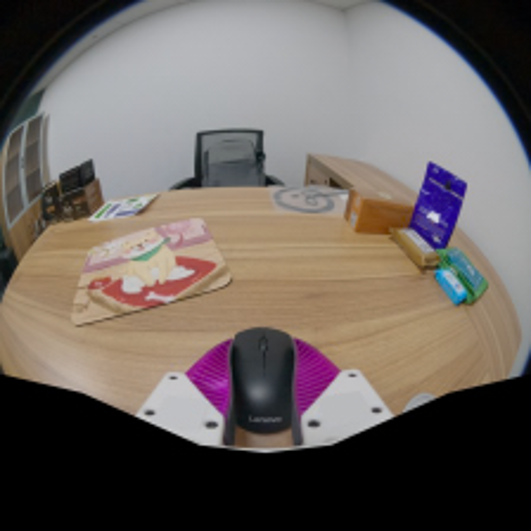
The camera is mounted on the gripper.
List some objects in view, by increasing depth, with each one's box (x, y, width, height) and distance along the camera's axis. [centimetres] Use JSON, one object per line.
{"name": "cartoon dog mouse pad", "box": [71, 218, 159, 107], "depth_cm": 27.9}
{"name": "wooden desk organizer", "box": [344, 190, 71, 45], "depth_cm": 37.4}
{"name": "black mesh office chair", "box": [171, 128, 113, 62], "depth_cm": 104.1}

